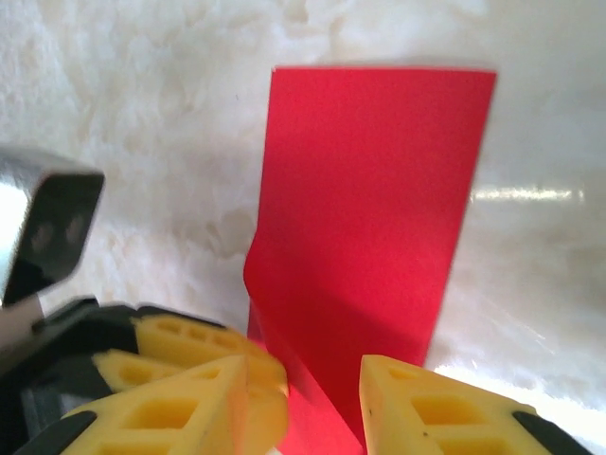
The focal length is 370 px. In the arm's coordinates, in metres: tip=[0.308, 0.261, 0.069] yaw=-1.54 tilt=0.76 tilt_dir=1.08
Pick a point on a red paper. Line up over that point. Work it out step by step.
Red paper: at (371, 147)
Going straight down, the gripper lands at: (406, 312)
Gap right in the image ≈ -0.014 m
Gap up in the image ≈ 0.061 m
Image right, in the arm's axes = (cos(yaw), sin(yaw)) = (cos(-1.54), sin(-1.54)) = (0.031, -1.000)
Image up, in the arm's axes = (-sin(yaw), cos(yaw)) = (1.000, 0.031)
Move = gap right * image right + gap up * image up = -0.014 * (0.031, -1.000) + 0.061 * (1.000, 0.031) = (0.061, 0.016) m
Target = tip + move = (0.308, 0.261) + (0.061, 0.016) = (0.369, 0.277) m
Length of the move = sqrt(0.061^2 + 0.016^2) = 0.063 m
Already lined up (within 0.02 m)? 0.063 >= 0.02, so no
